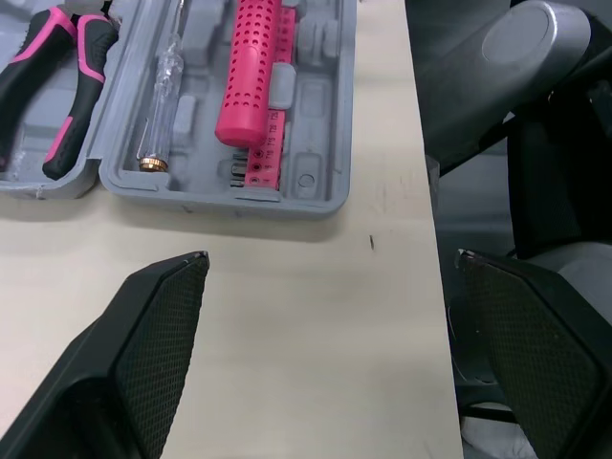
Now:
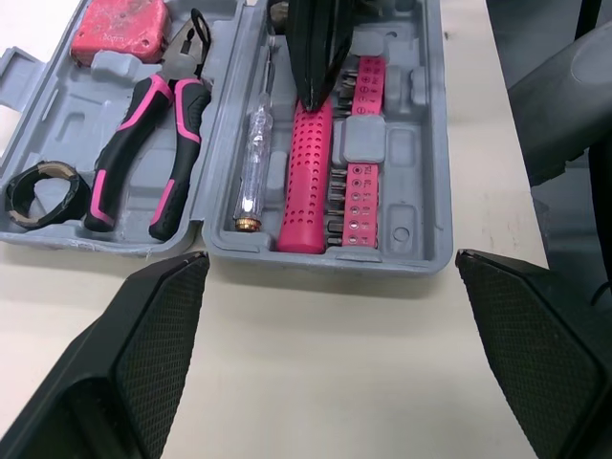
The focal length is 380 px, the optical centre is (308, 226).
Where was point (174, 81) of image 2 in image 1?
[77, 16]
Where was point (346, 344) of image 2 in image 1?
[246, 283]
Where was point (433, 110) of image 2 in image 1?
[341, 62]
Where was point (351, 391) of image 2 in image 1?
[248, 327]
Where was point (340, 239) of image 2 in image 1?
[243, 181]
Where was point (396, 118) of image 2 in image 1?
[308, 70]
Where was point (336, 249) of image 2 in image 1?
[236, 189]
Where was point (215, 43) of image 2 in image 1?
out of view
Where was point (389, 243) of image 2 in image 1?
[294, 188]
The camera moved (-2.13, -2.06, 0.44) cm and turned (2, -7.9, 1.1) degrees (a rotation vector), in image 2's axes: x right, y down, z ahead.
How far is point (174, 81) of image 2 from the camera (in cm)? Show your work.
Match in image 1: (77, 16)
Lens distortion: small
With the camera's turn undone = (77, 16) rotated by (-2, 7.9, -1.1) degrees = (143, 50)
Disparity in x = 143 - 174 = -31 px
Pixels from centre = 143 - 308 = -165 px
Depth = (focal length * move right - pixels from centre * move ahead) / disparity = (380 * (-2.13) - (-165) * 0.44) / (-31) = (-809.4 - (-72.6)) / (-31) = -736.8 / (-31) = 23.8 cm
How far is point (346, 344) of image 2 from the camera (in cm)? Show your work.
Match in image 1: (246, 283)
Lens distortion: small
With the camera's turn undone = (246, 283) rotated by (-2, 7.9, -1.1) degrees = (300, 297)
Disparity in y = 297 - 344 = -47 px
Pixels from centre = 297 - 226 = 71 px
Depth = (focal length * move down - pixels from centre * move ahead) / disparity = (380 * (-2.06) - 71 * 0.44) / (-47) = (-782.8 - 31.24) / (-47) = -814.04 / (-47) = 17.3 cm
